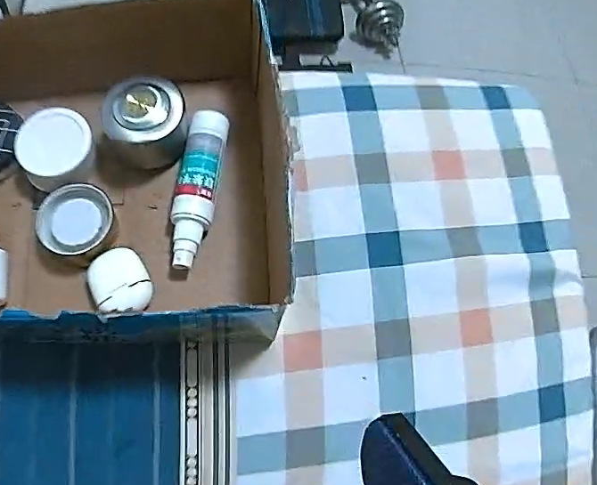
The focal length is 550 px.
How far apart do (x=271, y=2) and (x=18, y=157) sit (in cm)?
104.9

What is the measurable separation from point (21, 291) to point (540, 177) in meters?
0.471

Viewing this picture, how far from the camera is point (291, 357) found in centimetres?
40.7

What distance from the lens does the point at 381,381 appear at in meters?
0.407

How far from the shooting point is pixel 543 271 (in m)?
0.451

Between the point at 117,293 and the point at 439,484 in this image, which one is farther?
the point at 117,293

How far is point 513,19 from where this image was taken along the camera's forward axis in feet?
5.061

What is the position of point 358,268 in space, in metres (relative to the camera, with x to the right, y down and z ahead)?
(0.048, 0.020, 0.435)

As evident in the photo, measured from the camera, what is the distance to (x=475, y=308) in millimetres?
433

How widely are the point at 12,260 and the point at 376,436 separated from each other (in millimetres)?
389

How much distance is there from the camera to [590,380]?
425mm

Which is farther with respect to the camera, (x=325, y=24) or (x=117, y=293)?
(x=325, y=24)

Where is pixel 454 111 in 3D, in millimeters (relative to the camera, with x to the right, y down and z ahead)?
(153, -120, 497)

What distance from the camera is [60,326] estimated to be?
0.318m

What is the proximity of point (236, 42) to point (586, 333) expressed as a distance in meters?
0.393

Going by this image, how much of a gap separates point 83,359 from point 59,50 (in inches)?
10.21

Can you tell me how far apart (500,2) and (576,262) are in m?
1.400

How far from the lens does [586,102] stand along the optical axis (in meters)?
1.468

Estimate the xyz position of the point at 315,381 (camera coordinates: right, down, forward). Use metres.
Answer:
(0.016, 0.102, 0.403)

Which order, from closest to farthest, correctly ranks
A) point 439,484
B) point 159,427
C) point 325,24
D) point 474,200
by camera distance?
point 439,484, point 159,427, point 474,200, point 325,24

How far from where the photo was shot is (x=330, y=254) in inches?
17.19

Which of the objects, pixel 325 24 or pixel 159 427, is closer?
pixel 159 427

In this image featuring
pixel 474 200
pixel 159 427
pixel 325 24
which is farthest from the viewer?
pixel 325 24
